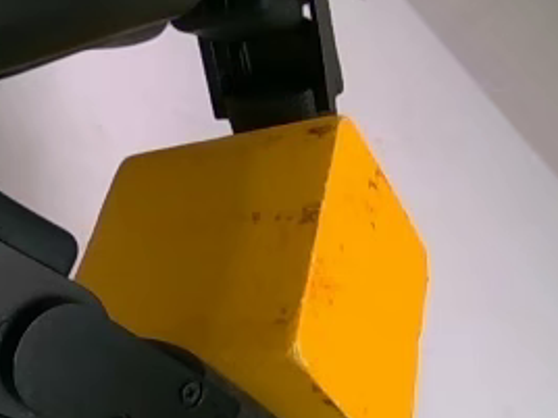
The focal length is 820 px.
estimated depth of pixel 7,144	24.6 centimeters
pixel 53,157 distance to camera	26.2 centimeters
distance from camera to pixel 57,398	8.8 centimeters
depth to pixel 11,171	24.4 centimeters
pixel 63,179–pixel 53,157 distance	0.8 centimeters
pixel 63,179 z distance from camera	26.2 centimeters
